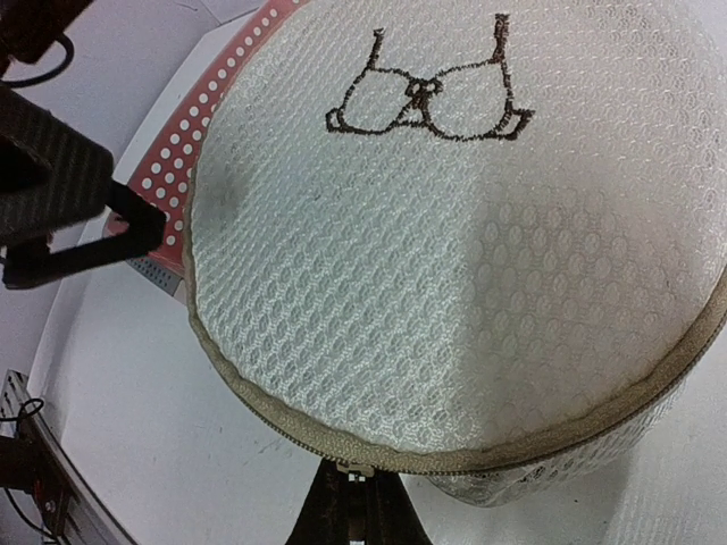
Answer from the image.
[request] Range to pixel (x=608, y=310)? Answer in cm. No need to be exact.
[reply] 6 cm.
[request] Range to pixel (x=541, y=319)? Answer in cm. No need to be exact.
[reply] 6 cm.
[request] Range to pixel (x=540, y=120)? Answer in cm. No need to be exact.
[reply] 7 cm.
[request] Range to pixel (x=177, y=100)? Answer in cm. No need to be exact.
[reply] 52 cm.
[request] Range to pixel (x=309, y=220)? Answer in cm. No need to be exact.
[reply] 9 cm.
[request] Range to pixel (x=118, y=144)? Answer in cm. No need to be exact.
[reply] 56 cm.
